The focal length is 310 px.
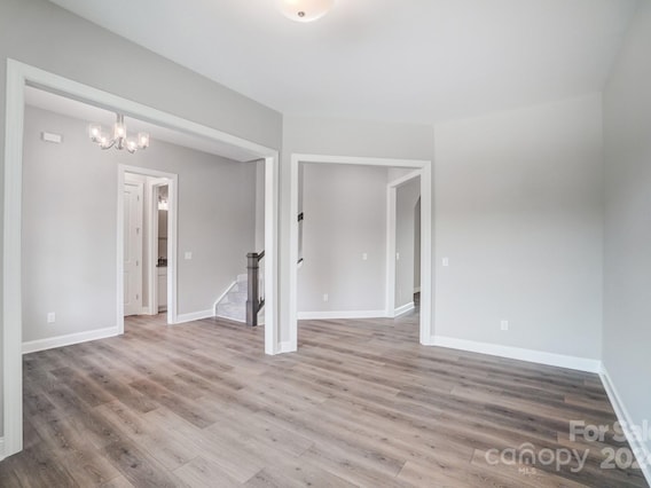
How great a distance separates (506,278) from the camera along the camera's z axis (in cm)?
374

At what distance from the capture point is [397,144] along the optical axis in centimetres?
410

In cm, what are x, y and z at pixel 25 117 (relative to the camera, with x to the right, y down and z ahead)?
(-357, -151, 366)

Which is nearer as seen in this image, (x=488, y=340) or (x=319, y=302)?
(x=488, y=340)

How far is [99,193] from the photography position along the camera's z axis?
14.2 ft

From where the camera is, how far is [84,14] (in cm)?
216

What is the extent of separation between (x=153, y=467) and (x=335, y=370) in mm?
1868

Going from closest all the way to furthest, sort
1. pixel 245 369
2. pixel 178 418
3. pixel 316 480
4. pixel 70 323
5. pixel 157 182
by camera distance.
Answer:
pixel 316 480
pixel 178 418
pixel 245 369
pixel 70 323
pixel 157 182

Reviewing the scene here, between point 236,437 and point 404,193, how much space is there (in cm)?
515

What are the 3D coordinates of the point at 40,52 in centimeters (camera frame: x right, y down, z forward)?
(-185, -124, 200)

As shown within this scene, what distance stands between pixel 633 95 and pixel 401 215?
4.02 m

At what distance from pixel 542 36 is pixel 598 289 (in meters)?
2.52

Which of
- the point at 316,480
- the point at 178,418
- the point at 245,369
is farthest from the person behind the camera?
the point at 245,369

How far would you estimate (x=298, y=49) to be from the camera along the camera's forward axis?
255cm

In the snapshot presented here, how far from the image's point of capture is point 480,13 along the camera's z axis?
211 cm

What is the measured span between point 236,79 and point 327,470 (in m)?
3.31

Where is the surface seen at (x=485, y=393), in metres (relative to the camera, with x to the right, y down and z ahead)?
(1.43, 1.34, 2.83)

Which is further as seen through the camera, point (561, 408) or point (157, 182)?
point (157, 182)

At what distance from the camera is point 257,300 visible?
523 centimetres

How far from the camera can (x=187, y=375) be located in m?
3.17

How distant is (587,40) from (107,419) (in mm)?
4617

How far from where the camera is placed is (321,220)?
574 cm
